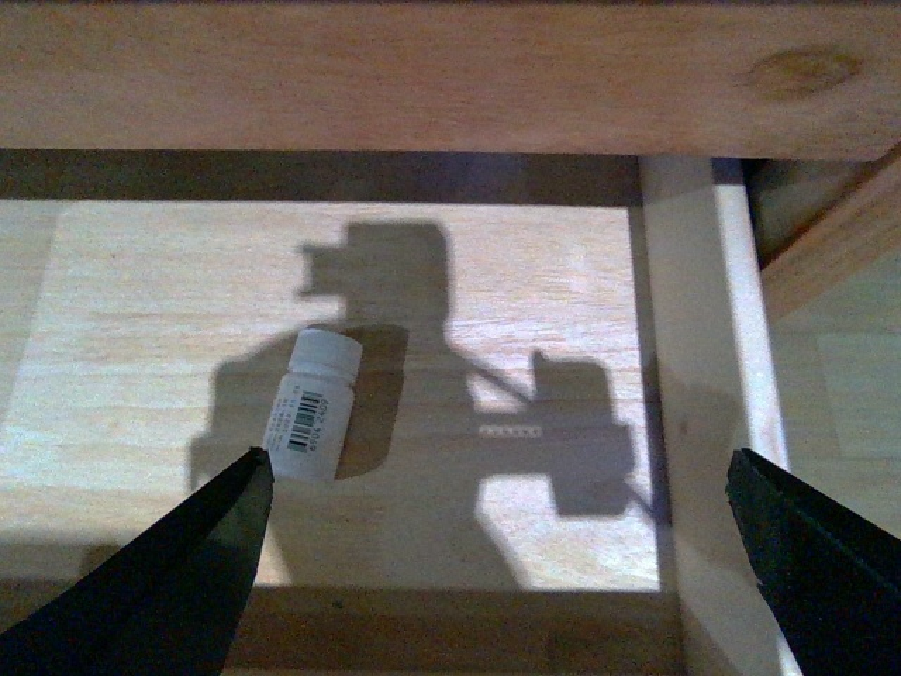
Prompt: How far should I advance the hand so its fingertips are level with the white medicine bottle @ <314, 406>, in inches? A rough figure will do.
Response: In the gripper's forward direction, the gap from the tips to the white medicine bottle @ <314, 406> measures 4 inches.

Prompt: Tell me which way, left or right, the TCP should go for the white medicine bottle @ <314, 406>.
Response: Aligning the TCP with the white medicine bottle @ <314, 406> requires a shift to the left.

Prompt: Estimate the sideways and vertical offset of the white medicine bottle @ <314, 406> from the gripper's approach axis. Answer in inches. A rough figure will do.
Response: The in-plane displacement from the gripper axis to the white medicine bottle @ <314, 406> amounts to 2 inches to the left and 2 inches down.

